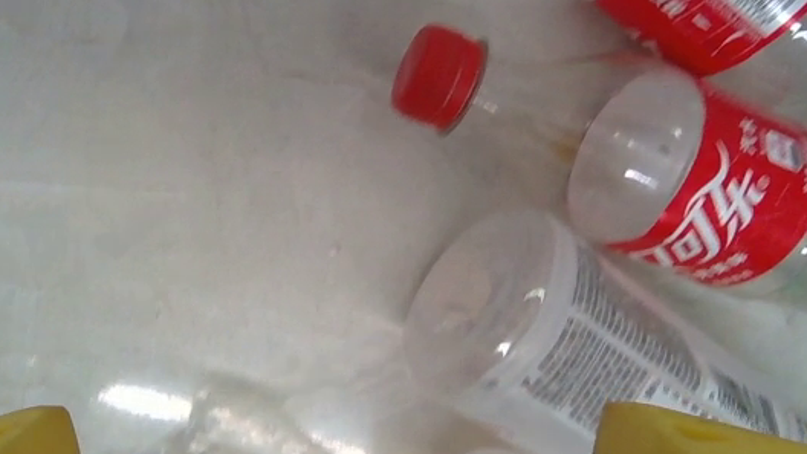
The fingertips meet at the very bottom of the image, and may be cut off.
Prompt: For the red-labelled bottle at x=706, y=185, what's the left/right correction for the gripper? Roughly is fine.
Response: right 11 cm

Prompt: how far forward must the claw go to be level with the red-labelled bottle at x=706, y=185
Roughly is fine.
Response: 9 cm

